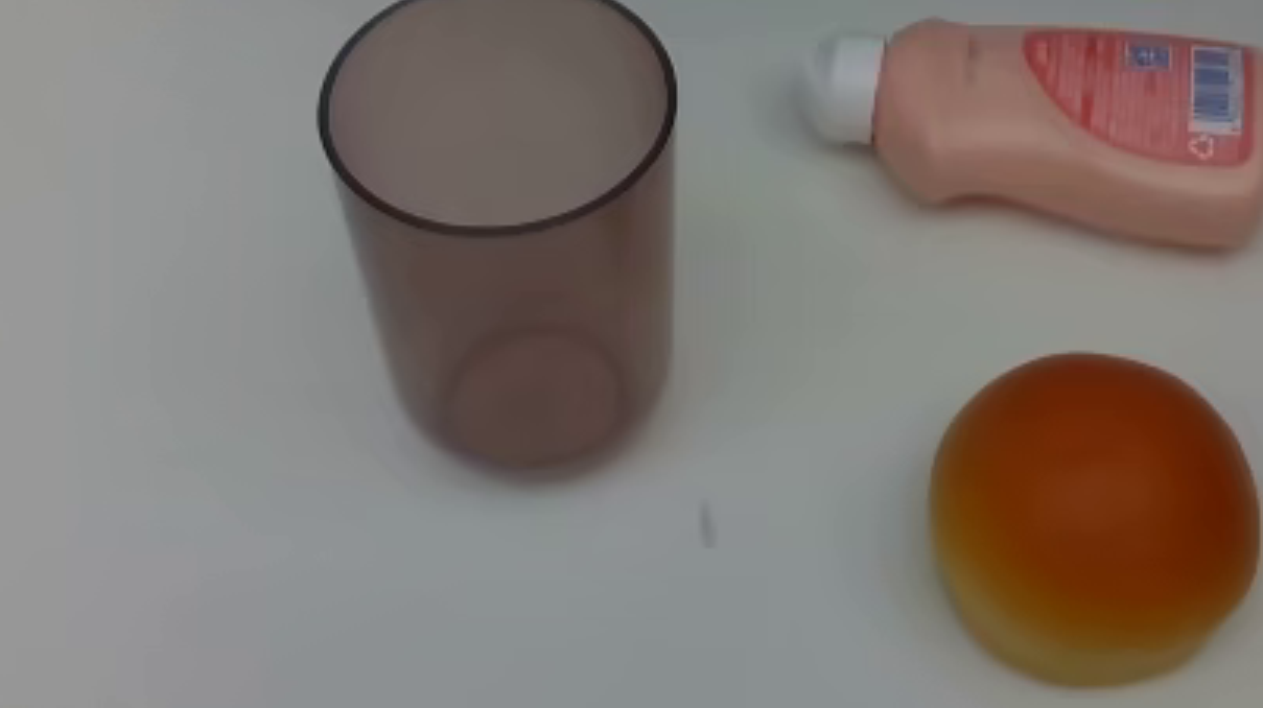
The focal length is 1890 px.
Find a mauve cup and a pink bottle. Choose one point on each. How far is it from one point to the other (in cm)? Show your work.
Mauve cup: pixel (496, 117), depth ≈ 39.0 cm
Pink bottle: pixel (1123, 133), depth ≈ 44.8 cm
Offset in the image plane ≈ 14.2 cm
Depth offset = 44.8 − 39.0 = 5.8 cm
Distance = √(offset in the image plane² + depth offset²) = √(14.2² + 5.8²) = 15.3 cm
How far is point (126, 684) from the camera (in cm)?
39.9
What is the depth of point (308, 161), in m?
0.485
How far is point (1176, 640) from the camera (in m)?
0.379
